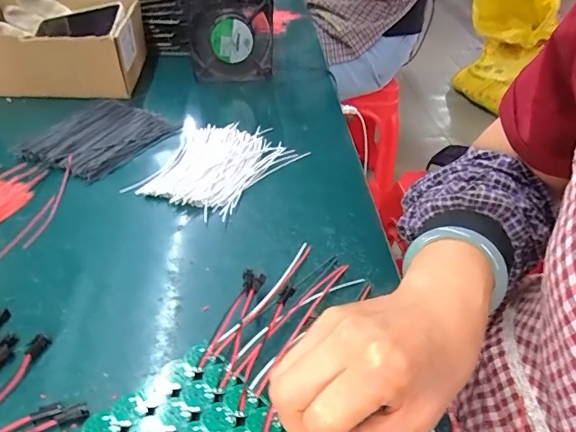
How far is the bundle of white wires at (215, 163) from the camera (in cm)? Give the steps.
Edge pixels: (120, 191), (310, 152)
True span: about 21.6 cm
Span in pixels = sqrt((310 - 120)^2 + (191 - 152)^2) = 194 px
Focal length: about 440 px
Depth = focal length * true span / span in pixels = 440 * 21.6 / 194 = 49.0 cm
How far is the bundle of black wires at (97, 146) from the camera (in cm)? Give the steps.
Edge pixels: (17, 153), (177, 127)
True span: about 19.5 cm
Span in pixels = sqrt((177 - 17)^2 + (153 - 127)^2) = 162 px
Depth = focal length * true span / span in pixels = 440 * 19.5 / 162 = 53.0 cm
